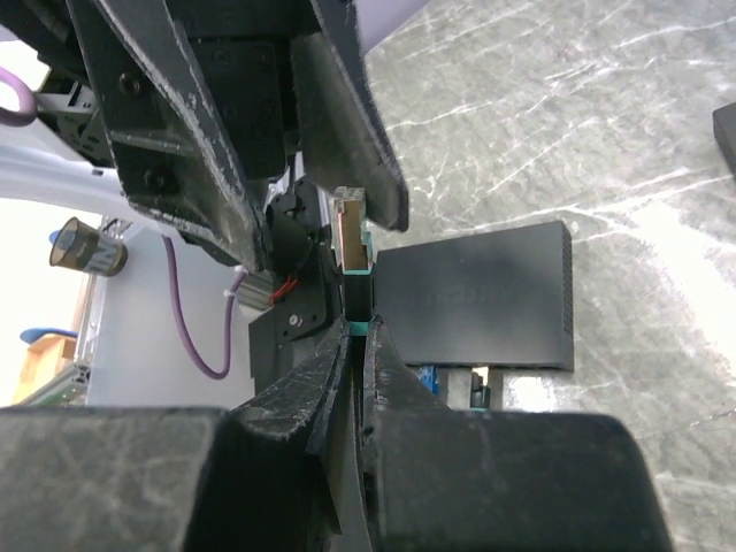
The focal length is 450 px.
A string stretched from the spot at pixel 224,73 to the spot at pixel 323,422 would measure 13.6 cm.
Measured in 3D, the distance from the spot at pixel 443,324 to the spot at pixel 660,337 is 13.9 cm.
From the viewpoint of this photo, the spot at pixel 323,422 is 6.9 cm away.
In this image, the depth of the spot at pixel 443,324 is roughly 33.6 cm.
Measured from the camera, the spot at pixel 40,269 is 205.3 cm away.
